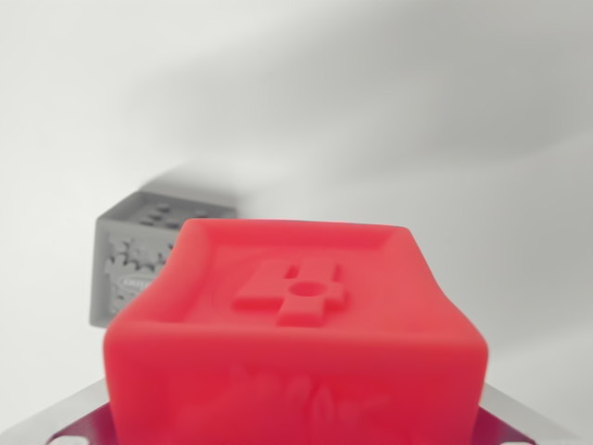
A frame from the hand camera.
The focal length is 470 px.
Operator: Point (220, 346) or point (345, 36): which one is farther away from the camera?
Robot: point (345, 36)
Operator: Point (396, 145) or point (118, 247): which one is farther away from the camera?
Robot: point (396, 145)
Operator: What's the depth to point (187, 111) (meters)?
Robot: 0.243
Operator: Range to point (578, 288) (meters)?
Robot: 0.269
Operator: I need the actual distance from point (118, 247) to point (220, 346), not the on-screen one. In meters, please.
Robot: 0.158
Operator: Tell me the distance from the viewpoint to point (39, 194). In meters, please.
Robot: 0.257
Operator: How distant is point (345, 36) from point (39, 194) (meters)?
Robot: 0.182
